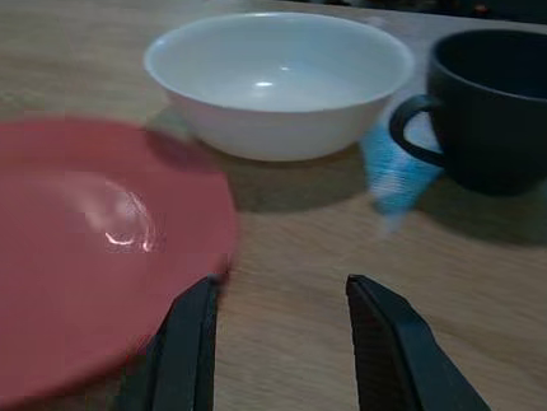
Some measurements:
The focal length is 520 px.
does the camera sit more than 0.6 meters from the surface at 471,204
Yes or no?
no
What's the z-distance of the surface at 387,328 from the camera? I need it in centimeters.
8.4 centimeters
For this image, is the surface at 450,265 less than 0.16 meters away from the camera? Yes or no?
no
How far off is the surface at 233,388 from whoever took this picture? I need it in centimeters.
18.8 centimeters
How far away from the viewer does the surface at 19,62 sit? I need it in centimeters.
43.1 centimeters
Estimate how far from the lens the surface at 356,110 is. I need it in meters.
0.286 meters
